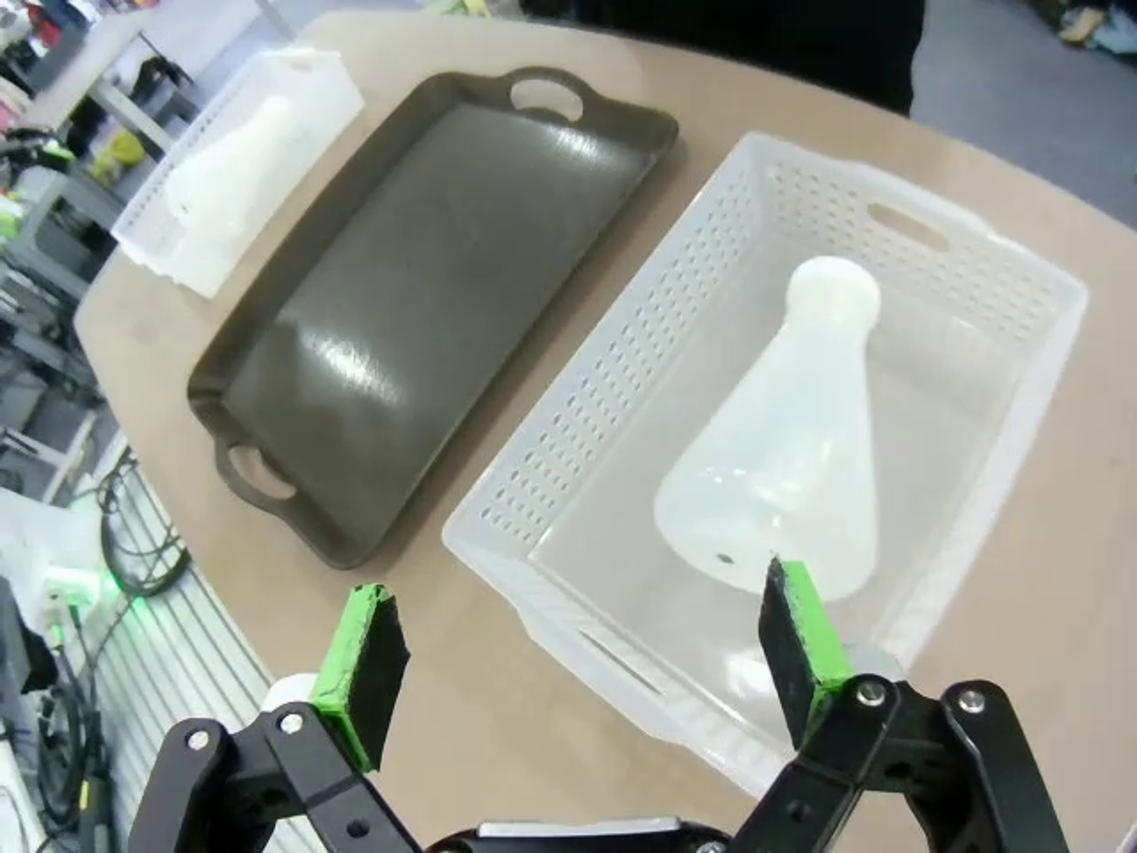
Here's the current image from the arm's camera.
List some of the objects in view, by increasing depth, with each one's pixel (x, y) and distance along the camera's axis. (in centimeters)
- white plastic basket: [976, 333], 32.6 cm
- dark brown tray: [395, 301], 47.7 cm
- white plastic flask: [215, 191], 52.6 cm
- black cable: [71, 743], 58.4 cm
- white plastic basket: [148, 233], 63.4 cm
- black cable: [169, 557], 67.7 cm

